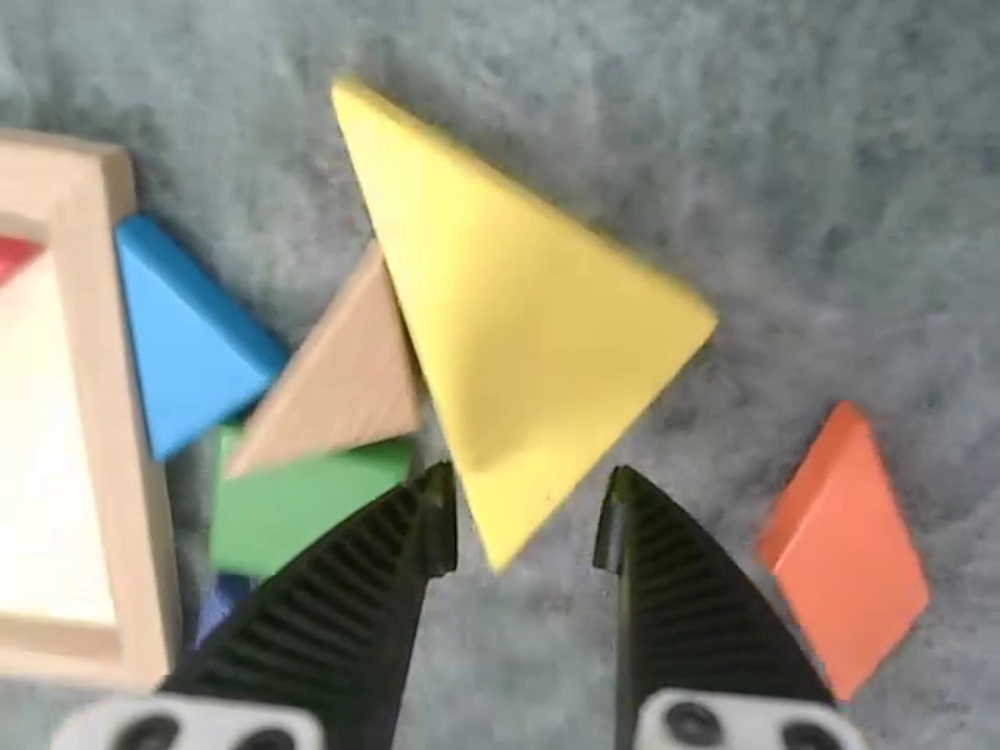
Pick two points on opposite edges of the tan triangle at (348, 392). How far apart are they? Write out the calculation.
True size ≈ 2.3 cm
Edge pixels: (294, 354), (405, 433)
Size in pixels = √((405 - 294)² + (433 - 354)²) = 136 px
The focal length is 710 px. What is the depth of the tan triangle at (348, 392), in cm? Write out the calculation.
Depth = focal length × true size / size in pixels = 710 × 2.3 / 136 = 12.0 cm
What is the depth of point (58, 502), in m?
0.14
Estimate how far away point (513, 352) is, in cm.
11.4
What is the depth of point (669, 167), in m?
0.11
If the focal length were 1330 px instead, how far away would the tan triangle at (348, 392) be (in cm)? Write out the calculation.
Depth = focal length × true size / size in pixels = 1330 × 2.3 / 136 = 22.5 cm
